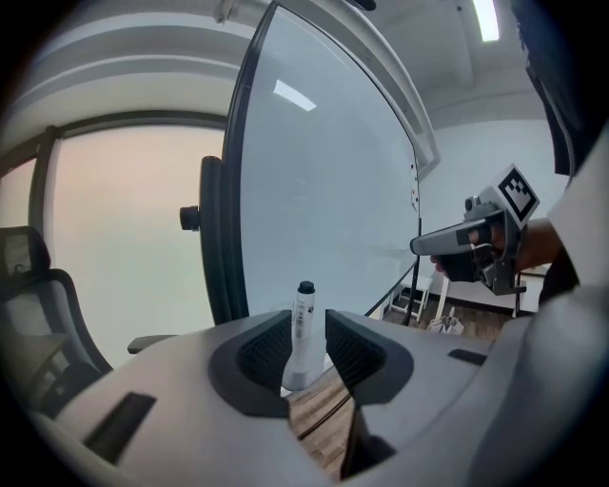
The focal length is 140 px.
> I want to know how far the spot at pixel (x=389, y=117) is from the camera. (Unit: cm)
49.7 centimetres
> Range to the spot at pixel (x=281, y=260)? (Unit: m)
0.182 metres
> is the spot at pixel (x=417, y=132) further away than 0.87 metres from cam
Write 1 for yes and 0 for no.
1
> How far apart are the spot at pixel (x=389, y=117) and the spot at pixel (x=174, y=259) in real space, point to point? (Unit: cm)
130.1 centimetres
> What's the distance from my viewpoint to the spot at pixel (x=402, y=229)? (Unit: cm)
57.4 centimetres
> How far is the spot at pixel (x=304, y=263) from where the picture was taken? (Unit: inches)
8.2 inches
